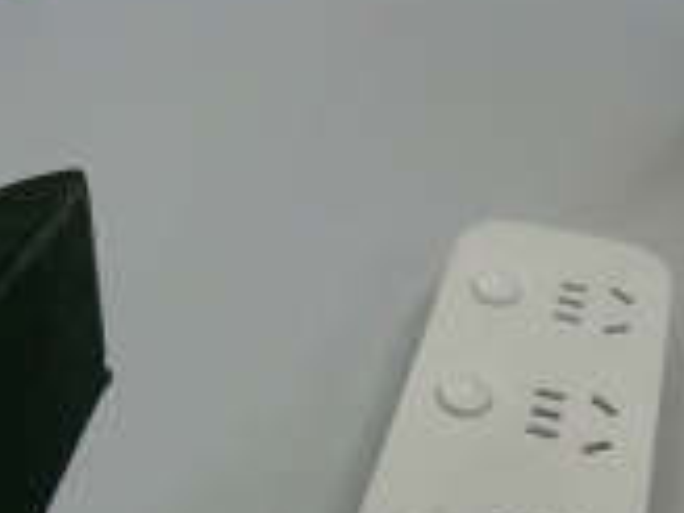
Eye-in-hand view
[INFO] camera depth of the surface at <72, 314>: 9.9 cm
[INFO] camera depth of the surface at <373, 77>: 42.2 cm
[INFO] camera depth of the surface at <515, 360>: 25.7 cm
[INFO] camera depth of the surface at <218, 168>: 37.8 cm
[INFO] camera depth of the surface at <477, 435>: 23.9 cm
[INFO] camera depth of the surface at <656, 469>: 26.3 cm
